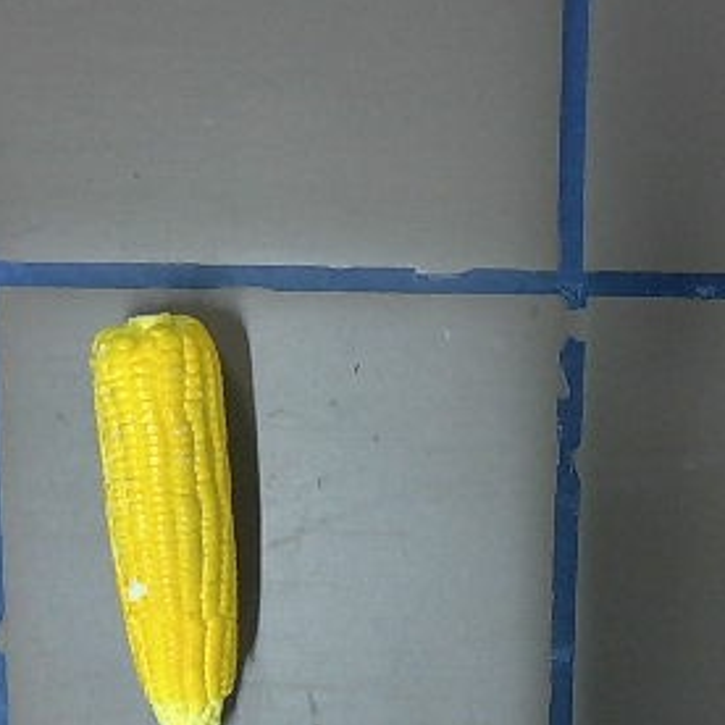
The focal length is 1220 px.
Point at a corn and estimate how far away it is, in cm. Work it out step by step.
Location: (156, 376)
Opposite edges: (110, 548), (233, 537)
Span in pixels = sqrt((233 - 110)**2 + (548 - 537)**2) = 123 px
True span ~ 4.7 cm
Distance from the camera = focal length * true span / span in pixels = 1220 * 4.7 / 123 = 46.6 cm
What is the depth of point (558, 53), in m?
0.472
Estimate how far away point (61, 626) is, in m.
0.517
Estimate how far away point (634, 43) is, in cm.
47.1
